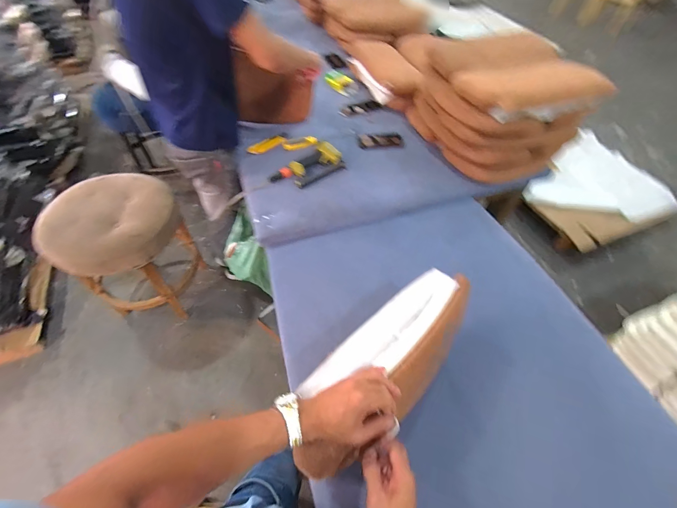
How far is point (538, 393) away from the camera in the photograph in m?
0.675

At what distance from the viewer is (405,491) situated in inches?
16.01

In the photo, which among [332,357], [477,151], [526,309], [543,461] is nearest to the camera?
[332,357]

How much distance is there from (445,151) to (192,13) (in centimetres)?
81.5

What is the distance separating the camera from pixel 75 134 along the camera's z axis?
2.082 metres

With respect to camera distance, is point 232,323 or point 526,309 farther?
point 232,323

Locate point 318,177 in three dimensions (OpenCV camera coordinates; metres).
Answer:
(-0.065, -0.245, 0.983)

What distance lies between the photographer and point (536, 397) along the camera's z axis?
0.669 meters

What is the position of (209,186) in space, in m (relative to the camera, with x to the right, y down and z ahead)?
(-0.432, -0.225, 1.022)

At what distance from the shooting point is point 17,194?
4.832ft

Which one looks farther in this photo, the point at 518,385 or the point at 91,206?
the point at 91,206

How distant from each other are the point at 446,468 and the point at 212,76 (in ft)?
3.404

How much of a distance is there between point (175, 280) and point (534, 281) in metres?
1.624

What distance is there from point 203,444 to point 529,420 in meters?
0.644

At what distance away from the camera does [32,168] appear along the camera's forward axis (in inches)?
68.13

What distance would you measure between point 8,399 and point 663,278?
3.128 meters

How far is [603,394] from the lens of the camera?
2.236 feet

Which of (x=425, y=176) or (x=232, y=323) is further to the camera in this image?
(x=232, y=323)

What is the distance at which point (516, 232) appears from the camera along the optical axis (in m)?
2.054

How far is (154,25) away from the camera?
0.658 meters

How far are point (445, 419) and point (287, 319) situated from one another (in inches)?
16.52

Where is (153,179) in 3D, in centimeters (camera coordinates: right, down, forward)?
(-73.7, -29.5, 121.3)

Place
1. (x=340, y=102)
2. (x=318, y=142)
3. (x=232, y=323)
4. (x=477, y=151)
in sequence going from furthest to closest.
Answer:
(x=232, y=323) → (x=340, y=102) → (x=318, y=142) → (x=477, y=151)
